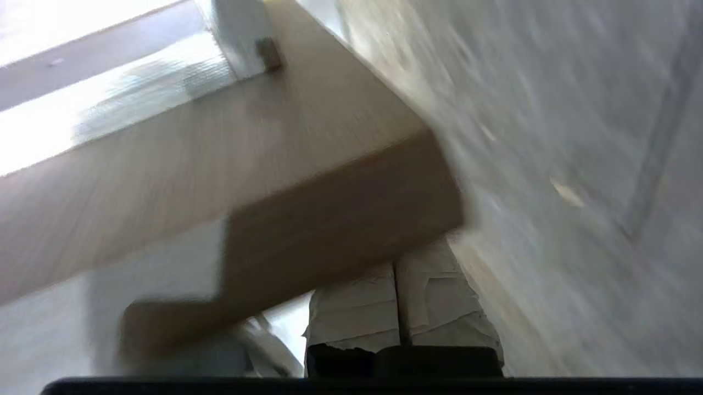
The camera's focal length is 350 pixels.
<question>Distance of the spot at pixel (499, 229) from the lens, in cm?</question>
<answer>It's about 26.7cm away.</answer>
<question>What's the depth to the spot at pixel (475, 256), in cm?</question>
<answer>It's about 33.0cm away.</answer>
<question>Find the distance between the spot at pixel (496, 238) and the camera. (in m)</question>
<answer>Looks like 0.275m.</answer>
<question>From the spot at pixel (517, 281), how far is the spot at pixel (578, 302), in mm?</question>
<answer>About 65mm, straight-line.</answer>
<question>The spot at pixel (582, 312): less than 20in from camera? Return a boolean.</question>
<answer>true</answer>
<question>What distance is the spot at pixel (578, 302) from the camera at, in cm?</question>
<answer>I'd say 20.2cm.</answer>
